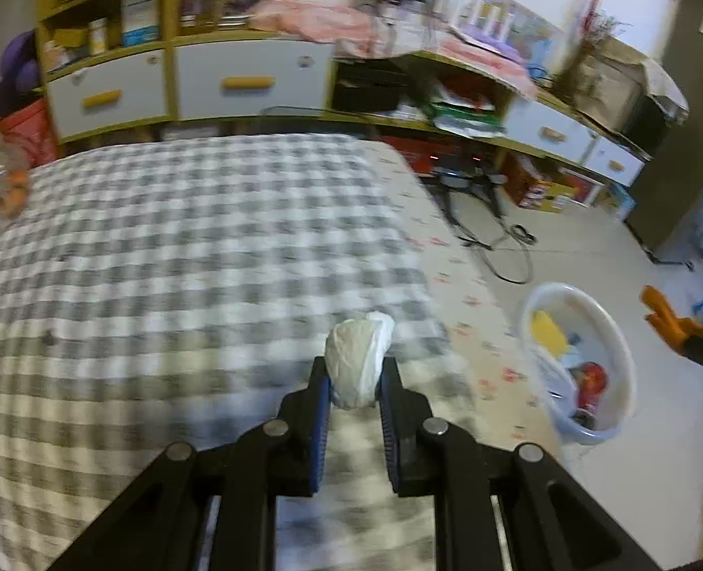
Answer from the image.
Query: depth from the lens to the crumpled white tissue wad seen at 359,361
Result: Approx. 108 mm.
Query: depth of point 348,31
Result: Approx. 563 mm.
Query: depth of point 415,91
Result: Approx. 854 mm.
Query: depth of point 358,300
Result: Approx. 240 mm.
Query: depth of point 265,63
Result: Approx. 565 mm.
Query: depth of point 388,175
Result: Approx. 369 mm.
